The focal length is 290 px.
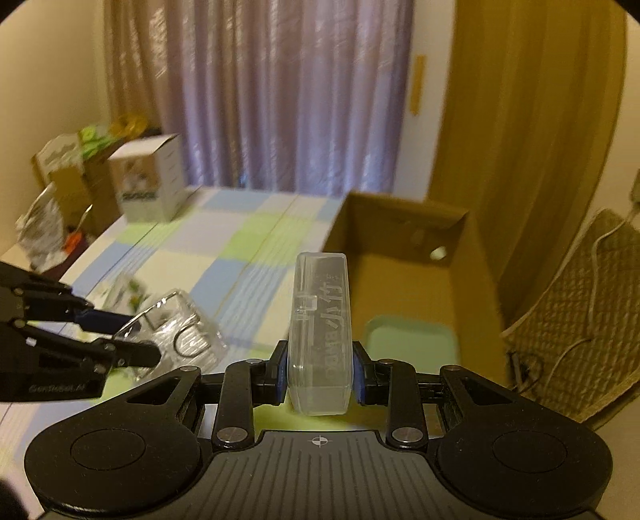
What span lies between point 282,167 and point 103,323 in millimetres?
1542

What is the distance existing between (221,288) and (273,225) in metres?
0.21

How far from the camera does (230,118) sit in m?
1.37

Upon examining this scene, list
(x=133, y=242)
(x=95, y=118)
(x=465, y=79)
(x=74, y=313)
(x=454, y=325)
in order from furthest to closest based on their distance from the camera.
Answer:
(x=95, y=118), (x=133, y=242), (x=465, y=79), (x=454, y=325), (x=74, y=313)

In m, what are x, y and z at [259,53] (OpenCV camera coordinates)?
(-0.298, -1.113, 1.166)

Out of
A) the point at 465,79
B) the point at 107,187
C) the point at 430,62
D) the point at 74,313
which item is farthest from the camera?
the point at 107,187

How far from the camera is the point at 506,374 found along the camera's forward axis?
225mm

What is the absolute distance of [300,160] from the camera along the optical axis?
5.137 ft

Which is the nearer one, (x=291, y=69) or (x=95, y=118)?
(x=291, y=69)

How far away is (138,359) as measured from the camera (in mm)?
157

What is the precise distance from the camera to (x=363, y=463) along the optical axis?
1.94 inches

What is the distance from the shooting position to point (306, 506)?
0.127 ft

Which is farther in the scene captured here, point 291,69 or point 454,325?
point 291,69

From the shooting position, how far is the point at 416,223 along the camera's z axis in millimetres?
490

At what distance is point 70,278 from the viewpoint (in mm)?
481

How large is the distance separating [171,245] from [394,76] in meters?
1.24

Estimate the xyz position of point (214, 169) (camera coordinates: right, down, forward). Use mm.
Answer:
(-602, -613, 1559)

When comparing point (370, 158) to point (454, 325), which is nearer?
point (454, 325)

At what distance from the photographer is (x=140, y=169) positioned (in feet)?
1.76

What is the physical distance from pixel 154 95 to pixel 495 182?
5.932 feet

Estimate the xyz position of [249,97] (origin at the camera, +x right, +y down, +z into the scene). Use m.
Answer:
(-0.364, -0.924, 1.314)

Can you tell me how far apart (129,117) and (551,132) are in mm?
2027

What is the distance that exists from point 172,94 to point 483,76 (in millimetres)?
1599
